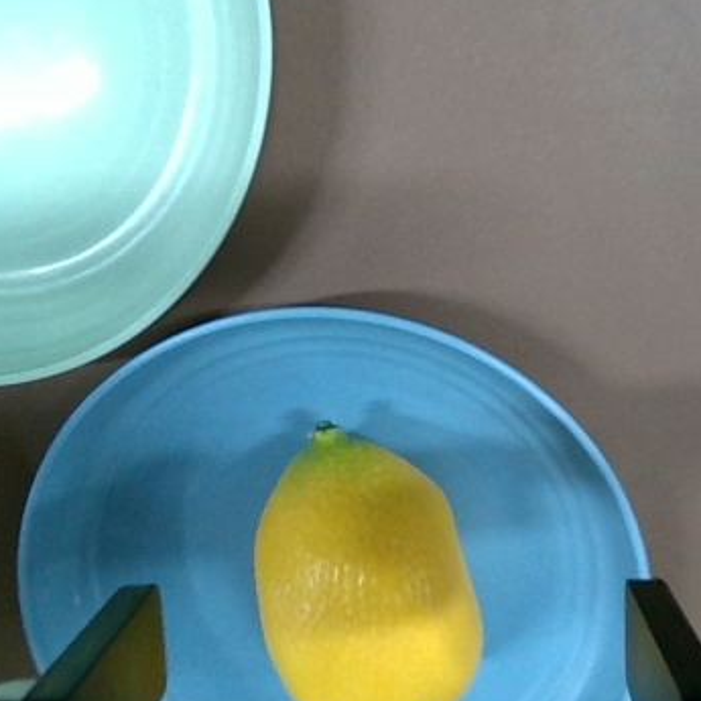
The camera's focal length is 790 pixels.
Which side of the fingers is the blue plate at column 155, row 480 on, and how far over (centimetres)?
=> 8cm to the left
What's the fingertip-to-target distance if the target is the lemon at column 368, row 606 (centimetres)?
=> Roughly 4cm
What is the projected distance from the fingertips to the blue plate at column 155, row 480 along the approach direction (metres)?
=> Roughly 0.09m
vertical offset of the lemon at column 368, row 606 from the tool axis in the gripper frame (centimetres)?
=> 2cm down
